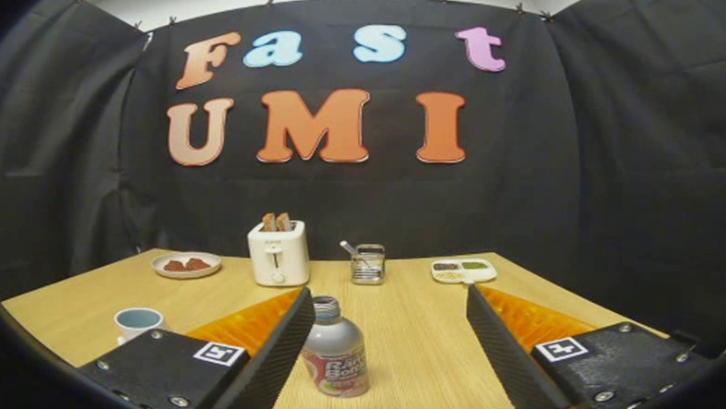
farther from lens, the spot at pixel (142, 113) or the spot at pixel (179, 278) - the spot at pixel (142, 113)
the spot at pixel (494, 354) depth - 10cm
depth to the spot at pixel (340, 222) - 98cm
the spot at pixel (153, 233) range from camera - 98cm
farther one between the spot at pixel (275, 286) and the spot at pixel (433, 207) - the spot at pixel (433, 207)
